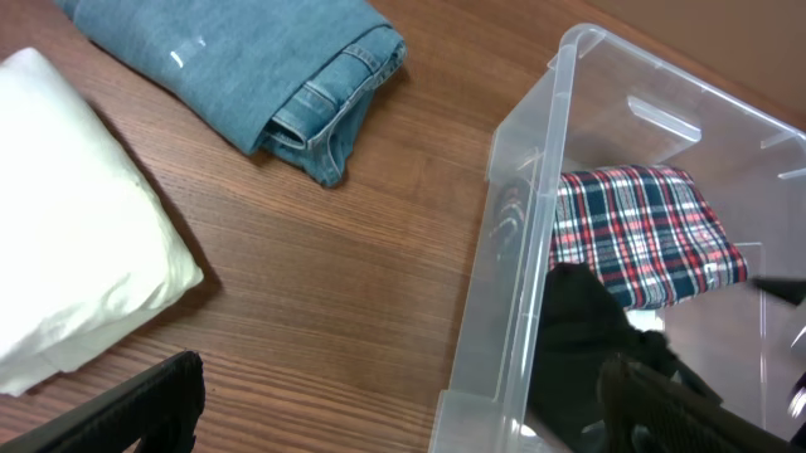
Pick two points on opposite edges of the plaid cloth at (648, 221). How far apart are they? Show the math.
True size: about 13.3 cm
Endpoints: (648, 167), (648, 308)
Size in pixels = 308 - 167 = 141 px
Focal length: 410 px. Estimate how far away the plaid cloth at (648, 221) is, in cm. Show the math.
Depth = focal length * true size / size in pixels = 410 * 13.3 / 141 = 38.7 cm
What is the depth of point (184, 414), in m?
0.09
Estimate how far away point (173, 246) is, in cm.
27.6
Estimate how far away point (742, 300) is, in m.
0.38
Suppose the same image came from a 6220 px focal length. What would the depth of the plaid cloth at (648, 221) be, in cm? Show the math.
Depth = focal length * true size / size in pixels = 6220 * 13.3 / 141 = 586.7 cm
